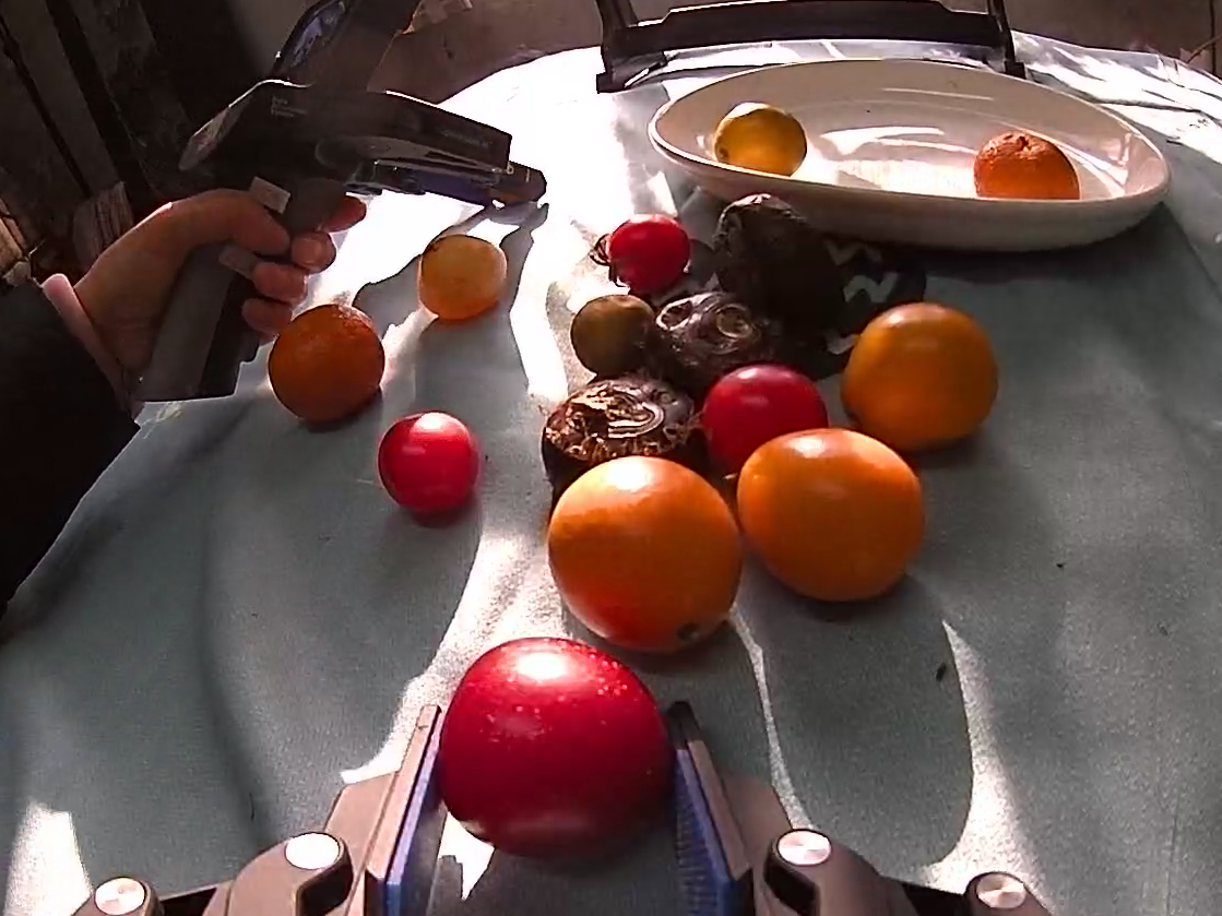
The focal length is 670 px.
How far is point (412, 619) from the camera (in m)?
0.17
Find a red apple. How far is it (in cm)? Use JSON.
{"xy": [555, 760], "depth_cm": 9.8}
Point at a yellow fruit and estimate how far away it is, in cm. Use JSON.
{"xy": [761, 140], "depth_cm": 23.6}
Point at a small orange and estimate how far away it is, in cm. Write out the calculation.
Position in the image: (645, 558)
Edge pixels: (608, 462), (682, 646)
Size in pixels = √((682 − 608)² + (646 − 462)²) = 198 px
Actual size ≈ 3.8 cm
Depth = focal length × actual size / size in pixels = 670 × 3.8 / 198 = 12.9 cm
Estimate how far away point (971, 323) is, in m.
0.14
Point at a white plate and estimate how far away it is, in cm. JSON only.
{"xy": [894, 130], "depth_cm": 28.5}
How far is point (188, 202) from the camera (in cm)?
21.1
